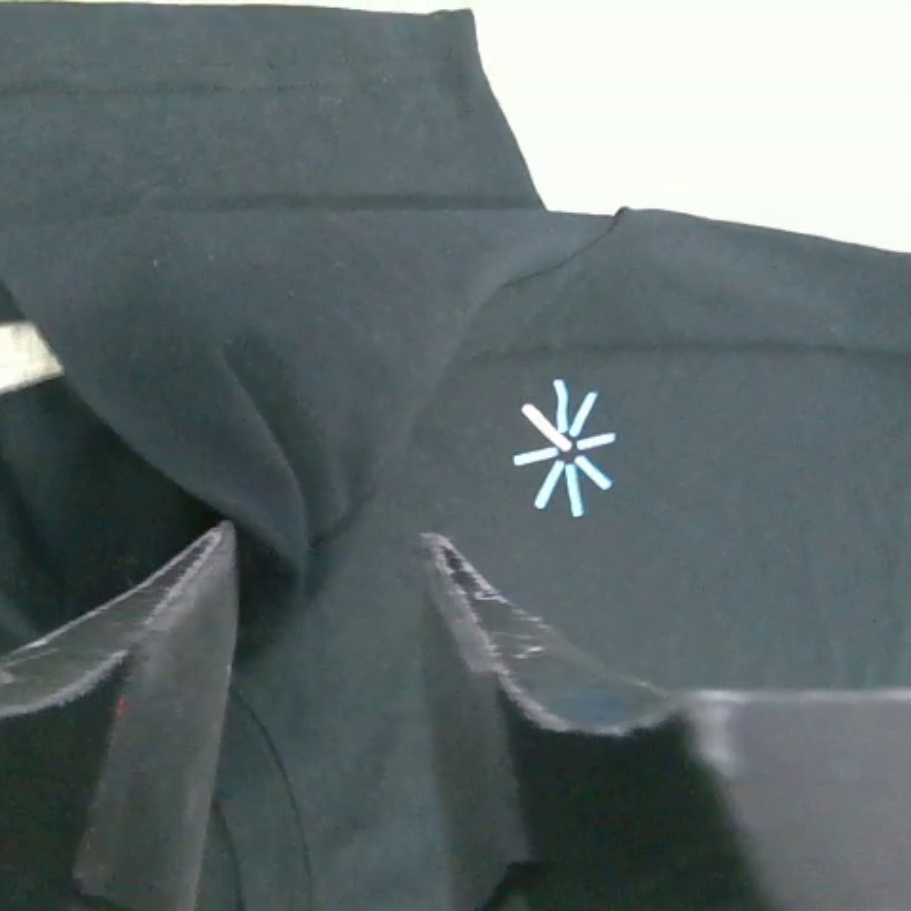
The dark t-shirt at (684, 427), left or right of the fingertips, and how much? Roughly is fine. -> 0.15m to the right, more or less.
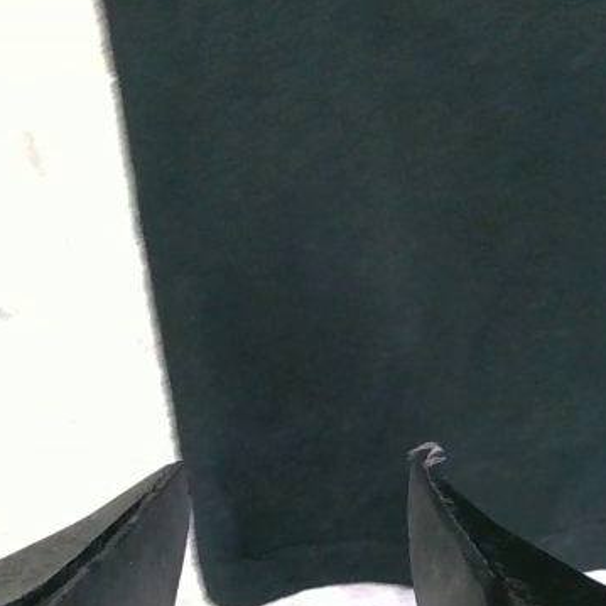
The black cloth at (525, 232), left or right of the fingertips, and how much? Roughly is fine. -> 0.05m to the right, more or less.
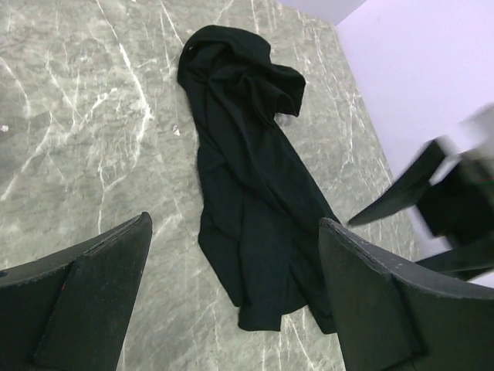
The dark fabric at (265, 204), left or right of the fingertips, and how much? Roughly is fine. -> 0.03m to the right, more or less.
